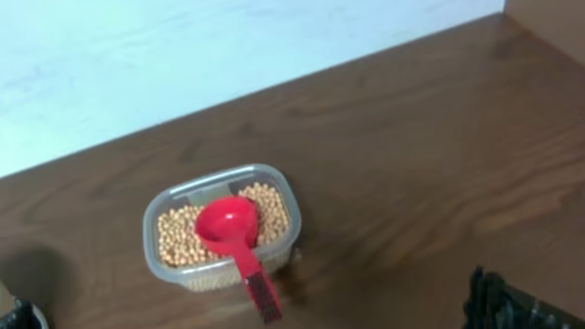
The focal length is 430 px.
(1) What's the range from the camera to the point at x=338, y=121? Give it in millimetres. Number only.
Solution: 614
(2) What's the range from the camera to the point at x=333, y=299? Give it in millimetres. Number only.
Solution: 435
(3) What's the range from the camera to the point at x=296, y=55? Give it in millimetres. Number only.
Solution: 666
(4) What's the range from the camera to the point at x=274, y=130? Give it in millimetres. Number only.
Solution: 616
